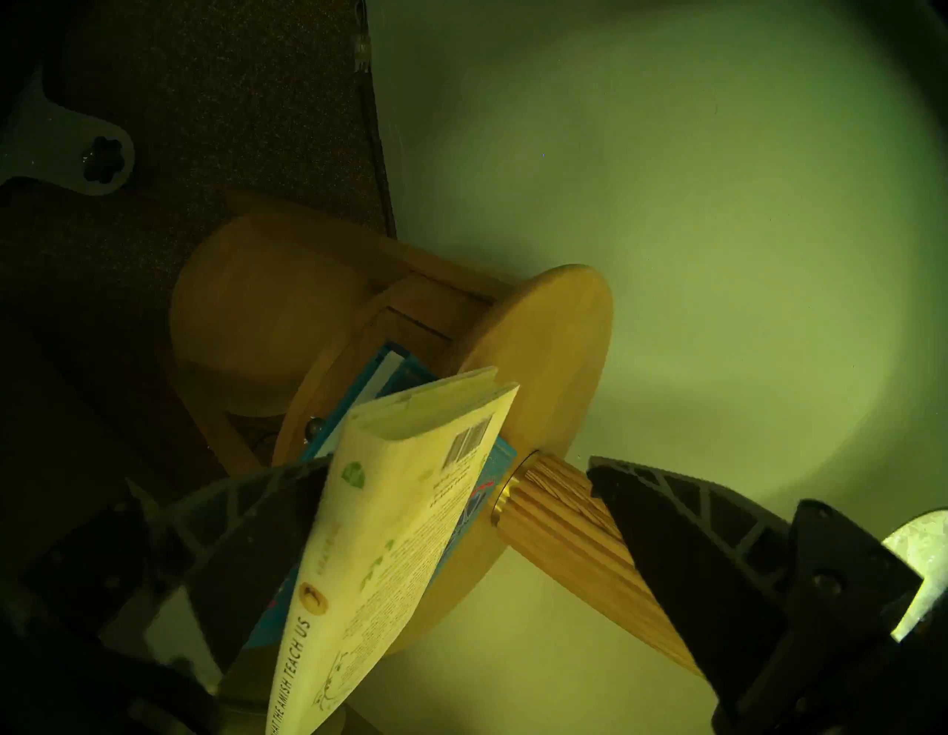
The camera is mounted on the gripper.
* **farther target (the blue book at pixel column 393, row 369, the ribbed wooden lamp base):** The ribbed wooden lamp base.
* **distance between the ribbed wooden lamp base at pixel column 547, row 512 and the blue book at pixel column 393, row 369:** 11.3 in.
